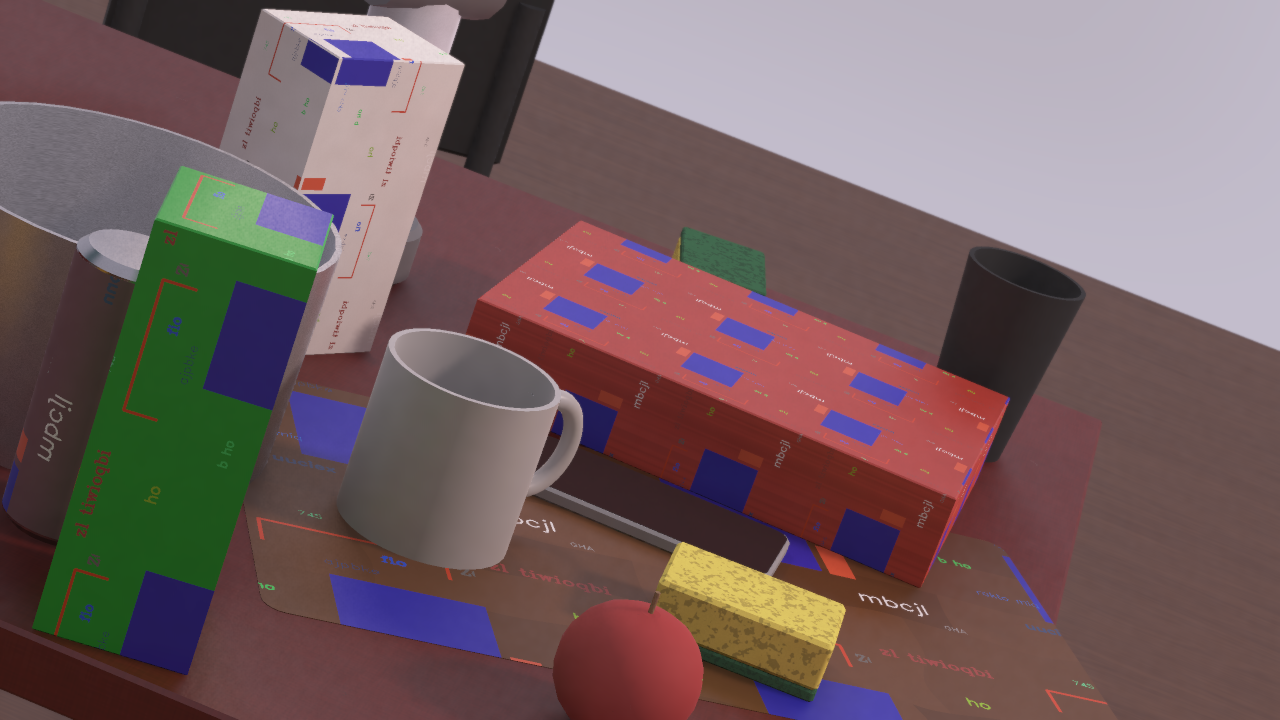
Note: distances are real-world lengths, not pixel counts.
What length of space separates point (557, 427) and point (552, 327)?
55 mm

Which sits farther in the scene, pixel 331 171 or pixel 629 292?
pixel 629 292

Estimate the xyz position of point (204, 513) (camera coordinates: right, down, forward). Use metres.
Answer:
(-0.177, 0.062, 1.252)

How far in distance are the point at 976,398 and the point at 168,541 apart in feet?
2.165

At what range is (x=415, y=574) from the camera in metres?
1.443

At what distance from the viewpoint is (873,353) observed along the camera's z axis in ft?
5.910

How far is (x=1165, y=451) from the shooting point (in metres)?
5.213

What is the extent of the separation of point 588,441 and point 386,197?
6.71 inches

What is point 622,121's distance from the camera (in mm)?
5996

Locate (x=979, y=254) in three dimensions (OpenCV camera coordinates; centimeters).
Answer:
(20.5, -6.4, 186.2)

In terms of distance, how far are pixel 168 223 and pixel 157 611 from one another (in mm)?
167

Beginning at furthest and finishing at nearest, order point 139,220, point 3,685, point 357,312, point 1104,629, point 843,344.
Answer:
point 1104,629 → point 843,344 → point 357,312 → point 139,220 → point 3,685

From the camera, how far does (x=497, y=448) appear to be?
144.3cm

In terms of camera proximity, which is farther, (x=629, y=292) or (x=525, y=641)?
(x=629, y=292)

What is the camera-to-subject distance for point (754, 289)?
190.7cm

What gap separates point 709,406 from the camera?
5.386 ft

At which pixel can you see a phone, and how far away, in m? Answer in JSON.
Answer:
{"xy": [659, 512], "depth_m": 1.592}

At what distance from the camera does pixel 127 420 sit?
1238 millimetres
